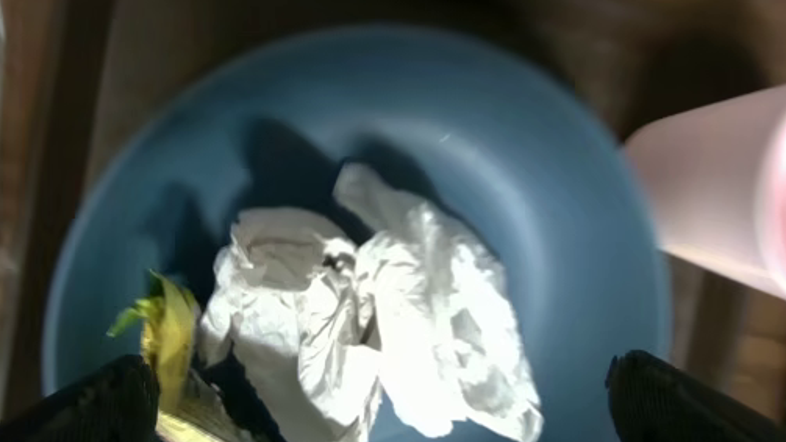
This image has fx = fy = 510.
Operator: In a straight line, how far is the pink cup at (755, 166) from the fingertips in m? Number only.
Robot: 0.135
